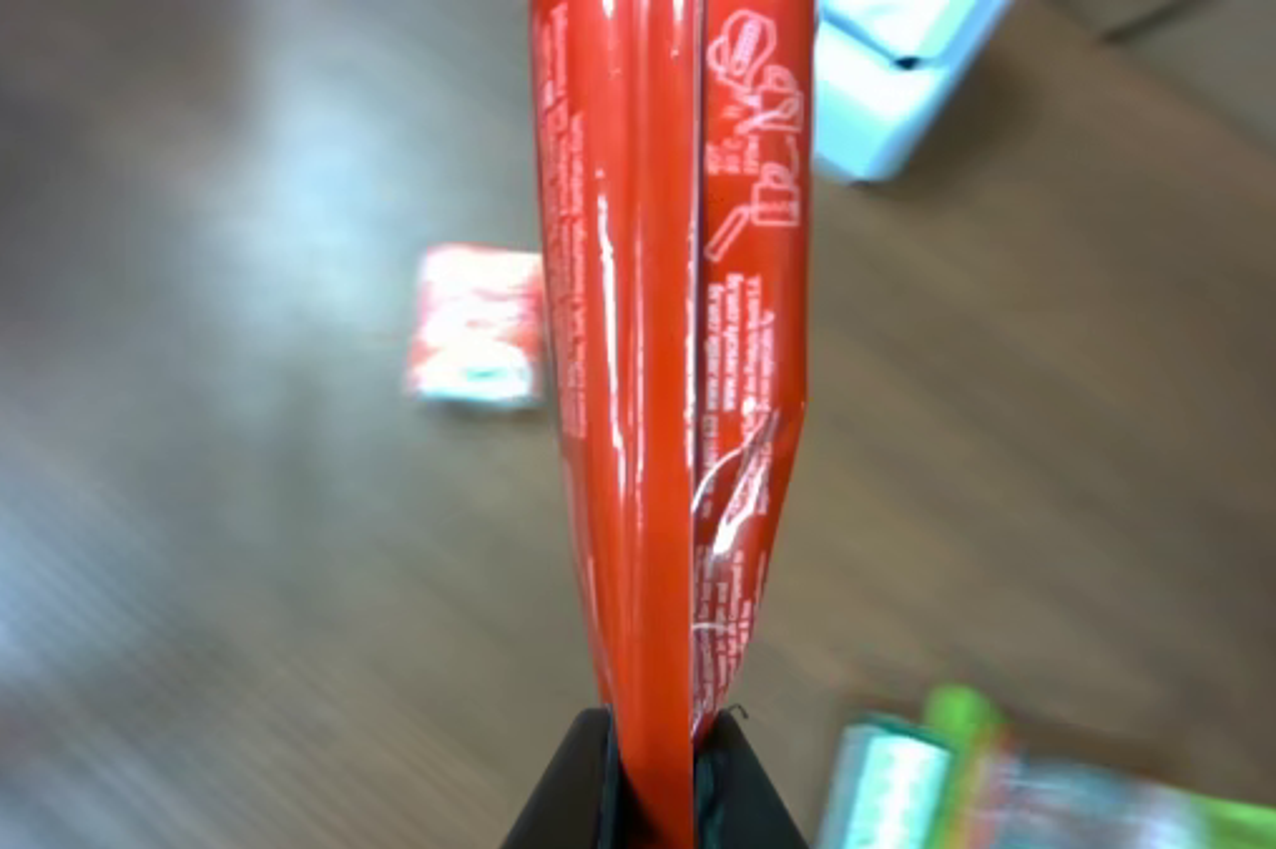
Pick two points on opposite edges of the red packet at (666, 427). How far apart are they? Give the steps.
Actual span ~ 2.4 cm
Endpoints: (561, 427), (800, 427)
Span in the image = 800 - 561 = 239 px
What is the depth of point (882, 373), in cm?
42.1
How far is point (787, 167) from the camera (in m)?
0.075
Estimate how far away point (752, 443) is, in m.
0.078
